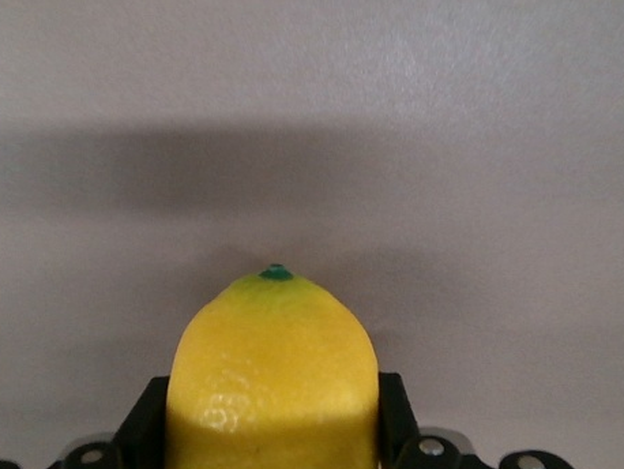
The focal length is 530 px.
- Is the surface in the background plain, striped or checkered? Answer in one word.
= Plain
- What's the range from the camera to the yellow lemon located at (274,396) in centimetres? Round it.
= 13
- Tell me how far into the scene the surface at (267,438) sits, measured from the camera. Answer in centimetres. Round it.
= 13
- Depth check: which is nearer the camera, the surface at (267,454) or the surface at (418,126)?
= surface at (267,454)
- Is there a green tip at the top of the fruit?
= Yes, there is.
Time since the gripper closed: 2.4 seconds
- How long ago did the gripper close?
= 2.4 seconds ago
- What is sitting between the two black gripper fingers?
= A yellow lemon is between the two black gripper fingers.
